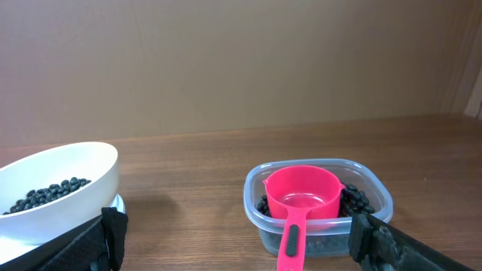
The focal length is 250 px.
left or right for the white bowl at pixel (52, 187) left
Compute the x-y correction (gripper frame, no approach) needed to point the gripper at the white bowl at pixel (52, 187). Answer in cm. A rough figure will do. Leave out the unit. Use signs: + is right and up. -28, -15
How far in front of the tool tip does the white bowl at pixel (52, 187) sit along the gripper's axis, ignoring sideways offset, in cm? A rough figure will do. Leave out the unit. 23
